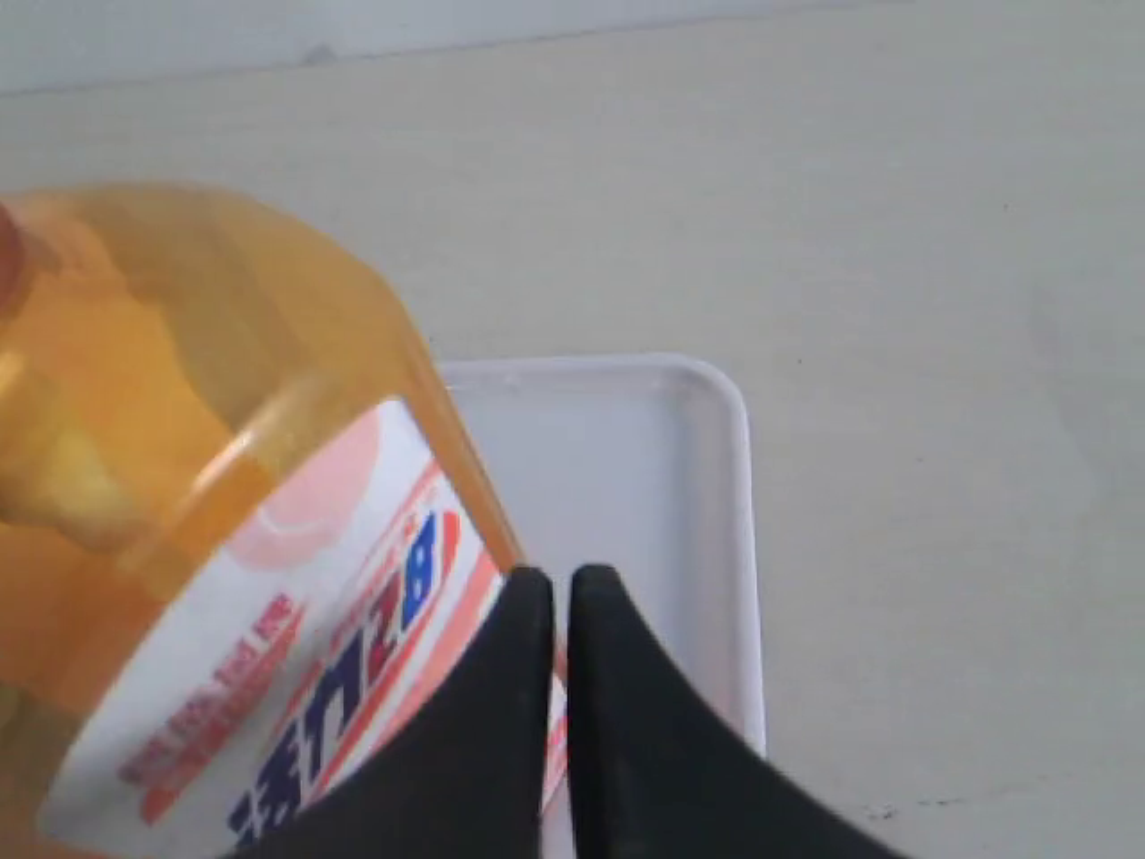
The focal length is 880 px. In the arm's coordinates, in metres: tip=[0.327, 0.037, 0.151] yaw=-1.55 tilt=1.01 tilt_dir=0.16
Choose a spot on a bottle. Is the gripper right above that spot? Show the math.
Bottle: pixel (213, 410)
Where the gripper would land: (677, 847)
Error right in the image ≈ -0.033 m
Error up in the image ≈ 0.013 m
Image right, in the arm's axes = (cos(yaw), sin(yaw)) = (cos(-1.55), sin(-1.55)) = (0.021, -1.000)
Image up, in the arm's axes = (-sin(yaw), cos(yaw)) = (1.000, 0.021)
Move = error right × image right + error up × image up = -0.033 × (0.021, -1.000) + 0.013 × (1.000, 0.021) = (0.012, 0.033) m
Target = tip + move = (0.327, 0.037) + (0.012, 0.033) = (0.339, 0.070) m
Distance to move = √(0.012² + 0.033²) = 0.035 m
Lined up (within 0.02 m)? 0.035 ≥ 0.02, so no
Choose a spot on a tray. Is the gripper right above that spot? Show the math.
Tray: pixel (627, 466)
Where the gripper would land: (677, 847)
Error right in the image ≈ -0.010 m
Error up in the image ≈ 0.128 m
Image right, in the arm's axes = (cos(yaw), sin(yaw)) = (cos(-1.55), sin(-1.55)) = (0.021, -1.000)
Image up, in the arm's axes = (-sin(yaw), cos(yaw)) = (1.000, 0.021)
Move = error right × image right + error up × image up = -0.010 × (0.021, -1.000) + 0.128 × (1.000, 0.021) = (0.128, 0.013) m
Target = tip + move = (0.327, 0.037) + (0.128, 0.013) = (0.455, 0.050) m
Distance to move = √(0.128² + 0.013²) = 0.129 m
Lined up (within 0.02 m)? 0.129 ≥ 0.02, so no
